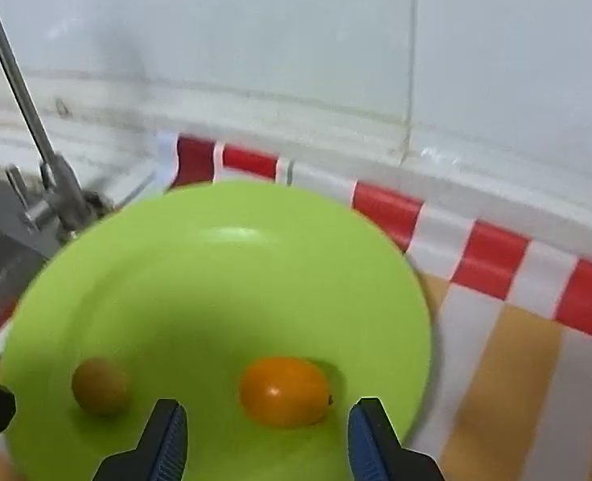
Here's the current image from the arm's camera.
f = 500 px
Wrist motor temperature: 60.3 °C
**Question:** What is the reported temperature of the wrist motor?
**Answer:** The wrist motor temperature is 60.3 °C.

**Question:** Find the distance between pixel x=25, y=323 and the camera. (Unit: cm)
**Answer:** 23.9 cm

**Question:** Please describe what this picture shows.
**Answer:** The picture shows a green plate holding an orange oval fruit and a brownish round object, set on a checkered cloth beside a sink and a tiled wall, with two dark gripper fingers in the foreground.

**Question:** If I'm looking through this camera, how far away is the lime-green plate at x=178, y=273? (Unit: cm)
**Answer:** 27.3 cm

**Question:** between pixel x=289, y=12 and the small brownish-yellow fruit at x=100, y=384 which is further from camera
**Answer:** Pixel x=289, y=12

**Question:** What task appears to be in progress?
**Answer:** Picking up or placing small fruit

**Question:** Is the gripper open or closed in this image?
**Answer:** The gripper is open.

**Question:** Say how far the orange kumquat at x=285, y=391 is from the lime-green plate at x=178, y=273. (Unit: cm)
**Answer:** 11.2 cm

